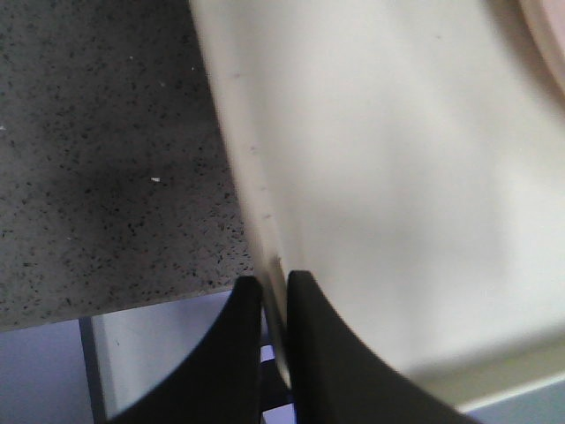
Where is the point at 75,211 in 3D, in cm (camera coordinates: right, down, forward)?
(-9.8, 1.0, 22.0)

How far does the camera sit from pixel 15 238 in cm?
21.6

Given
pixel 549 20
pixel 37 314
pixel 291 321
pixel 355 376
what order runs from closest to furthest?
pixel 355 376, pixel 291 321, pixel 549 20, pixel 37 314

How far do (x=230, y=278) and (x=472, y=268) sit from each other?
12.2 cm

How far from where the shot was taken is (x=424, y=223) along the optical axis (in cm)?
13.8

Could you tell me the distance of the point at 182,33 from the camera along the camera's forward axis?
23.0 centimetres

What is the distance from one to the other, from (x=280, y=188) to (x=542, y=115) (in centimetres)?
9.0

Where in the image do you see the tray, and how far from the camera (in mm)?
(397, 176), 137 mm

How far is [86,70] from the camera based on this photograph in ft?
0.736

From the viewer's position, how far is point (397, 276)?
0.455 ft

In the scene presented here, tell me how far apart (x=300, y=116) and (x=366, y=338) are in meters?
0.075

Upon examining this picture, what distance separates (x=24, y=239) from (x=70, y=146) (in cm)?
5.1

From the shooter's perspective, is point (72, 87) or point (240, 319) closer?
point (240, 319)

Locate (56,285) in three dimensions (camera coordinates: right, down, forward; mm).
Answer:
(-105, 46, 215)

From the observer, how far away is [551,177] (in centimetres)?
14.3

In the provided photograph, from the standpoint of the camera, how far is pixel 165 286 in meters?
0.221

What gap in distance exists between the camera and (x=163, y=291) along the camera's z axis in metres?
0.220
